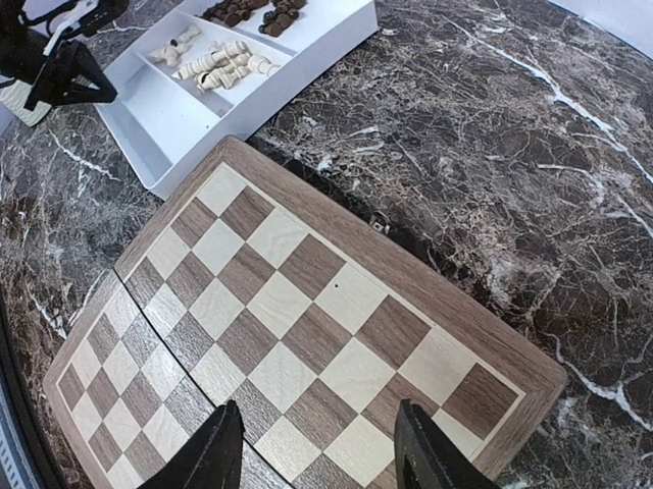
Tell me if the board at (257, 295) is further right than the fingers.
No.
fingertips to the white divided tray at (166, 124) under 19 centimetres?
No.
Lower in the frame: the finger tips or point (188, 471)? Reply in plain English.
Point (188, 471) is lower in the frame.
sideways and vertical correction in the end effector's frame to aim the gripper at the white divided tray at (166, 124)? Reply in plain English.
The sideways and vertical offset from the gripper's axis to the white divided tray at (166, 124) is 156 millimetres to the left and 60 millimetres up.
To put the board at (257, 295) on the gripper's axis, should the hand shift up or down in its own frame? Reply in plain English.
For pointing at the board at (257, 295), the required vertical shift in the gripper frame is down.
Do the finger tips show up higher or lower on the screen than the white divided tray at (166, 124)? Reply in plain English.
The finger tips are lower in the shot.
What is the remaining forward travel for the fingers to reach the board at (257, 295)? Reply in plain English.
To be level with the board at (257, 295), the gripper must still advance 112 millimetres.
